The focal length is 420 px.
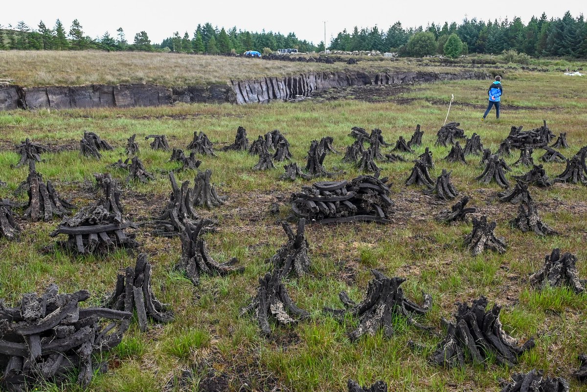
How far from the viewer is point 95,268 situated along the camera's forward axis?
516 cm

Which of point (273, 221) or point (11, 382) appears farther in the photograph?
point (273, 221)

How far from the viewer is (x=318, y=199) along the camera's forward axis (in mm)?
7031

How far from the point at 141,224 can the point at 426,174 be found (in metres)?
6.09

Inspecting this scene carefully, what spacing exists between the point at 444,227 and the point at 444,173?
6.94ft

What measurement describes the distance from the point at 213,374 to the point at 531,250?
482cm

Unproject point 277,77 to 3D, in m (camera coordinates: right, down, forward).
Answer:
(-1.32, -9.78, 34.59)

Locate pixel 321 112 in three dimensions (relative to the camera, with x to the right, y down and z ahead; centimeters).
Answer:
(141, -425, 2130)

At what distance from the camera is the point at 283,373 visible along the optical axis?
3.41m

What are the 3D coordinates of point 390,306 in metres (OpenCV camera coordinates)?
(0.93, 1.06, 4.02)

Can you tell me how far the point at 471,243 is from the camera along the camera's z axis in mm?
5926

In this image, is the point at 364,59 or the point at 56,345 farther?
the point at 364,59

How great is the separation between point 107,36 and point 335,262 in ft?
243

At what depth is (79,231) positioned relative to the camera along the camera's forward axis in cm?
548

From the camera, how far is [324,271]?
5.28 meters

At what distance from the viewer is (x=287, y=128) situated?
16.4 meters

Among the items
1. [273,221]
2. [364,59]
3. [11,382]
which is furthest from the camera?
[364,59]

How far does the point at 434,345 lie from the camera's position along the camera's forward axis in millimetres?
3717

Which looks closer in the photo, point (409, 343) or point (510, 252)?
point (409, 343)

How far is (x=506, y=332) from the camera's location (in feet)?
13.2

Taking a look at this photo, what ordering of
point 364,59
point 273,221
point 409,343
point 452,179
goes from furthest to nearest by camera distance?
point 364,59 > point 452,179 > point 273,221 > point 409,343

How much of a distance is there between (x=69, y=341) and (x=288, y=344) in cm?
180

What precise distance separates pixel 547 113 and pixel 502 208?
55.0 ft
